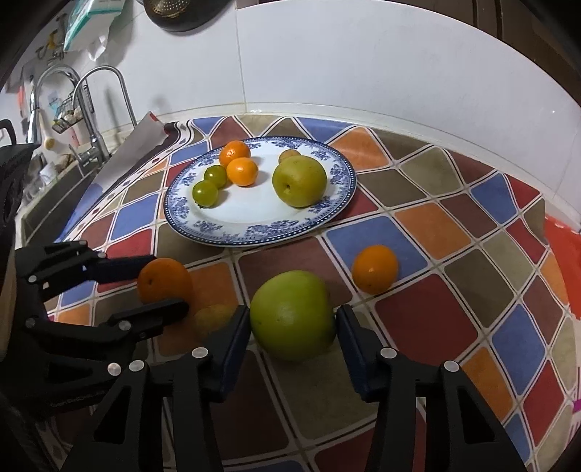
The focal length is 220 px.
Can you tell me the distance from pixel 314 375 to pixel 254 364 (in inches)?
1.47

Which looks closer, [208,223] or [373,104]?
[208,223]

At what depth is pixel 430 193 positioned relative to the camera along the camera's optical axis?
0.759 ft

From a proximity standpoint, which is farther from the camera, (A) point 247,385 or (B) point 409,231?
(B) point 409,231

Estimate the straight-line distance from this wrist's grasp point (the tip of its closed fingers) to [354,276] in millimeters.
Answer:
48

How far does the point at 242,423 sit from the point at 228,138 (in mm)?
392

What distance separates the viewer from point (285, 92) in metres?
0.289

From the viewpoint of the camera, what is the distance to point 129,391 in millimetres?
50

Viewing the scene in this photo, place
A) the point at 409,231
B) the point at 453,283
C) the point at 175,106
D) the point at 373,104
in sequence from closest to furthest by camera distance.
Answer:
the point at 453,283 < the point at 409,231 < the point at 373,104 < the point at 175,106

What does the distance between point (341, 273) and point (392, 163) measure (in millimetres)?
195

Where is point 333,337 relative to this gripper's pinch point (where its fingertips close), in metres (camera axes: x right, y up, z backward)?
(0.019, -0.009, 0.021)

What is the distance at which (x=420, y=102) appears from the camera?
22.3 centimetres

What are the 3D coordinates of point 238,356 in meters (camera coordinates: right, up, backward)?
(-0.024, -0.046, -0.087)

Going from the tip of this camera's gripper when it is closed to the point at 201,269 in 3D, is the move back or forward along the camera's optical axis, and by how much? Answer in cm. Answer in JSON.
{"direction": "forward", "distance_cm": 4.2}

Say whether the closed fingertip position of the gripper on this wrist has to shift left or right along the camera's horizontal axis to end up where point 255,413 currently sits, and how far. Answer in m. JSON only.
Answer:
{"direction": "left", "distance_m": 0.023}

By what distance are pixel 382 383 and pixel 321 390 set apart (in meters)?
0.061

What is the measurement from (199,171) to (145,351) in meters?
0.226

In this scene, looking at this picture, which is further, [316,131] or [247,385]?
[316,131]

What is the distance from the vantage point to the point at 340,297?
5.99 inches

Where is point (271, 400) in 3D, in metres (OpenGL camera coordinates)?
(-0.013, -0.087, -0.108)

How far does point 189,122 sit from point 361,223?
376 mm

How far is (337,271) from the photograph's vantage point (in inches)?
6.57

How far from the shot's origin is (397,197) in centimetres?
22.6

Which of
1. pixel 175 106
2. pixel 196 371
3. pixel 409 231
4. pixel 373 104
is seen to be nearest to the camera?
pixel 196 371

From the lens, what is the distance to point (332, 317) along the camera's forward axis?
109 millimetres

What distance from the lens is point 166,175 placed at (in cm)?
28.9

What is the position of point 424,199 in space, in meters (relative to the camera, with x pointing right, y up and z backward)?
(0.152, 0.059, -0.224)
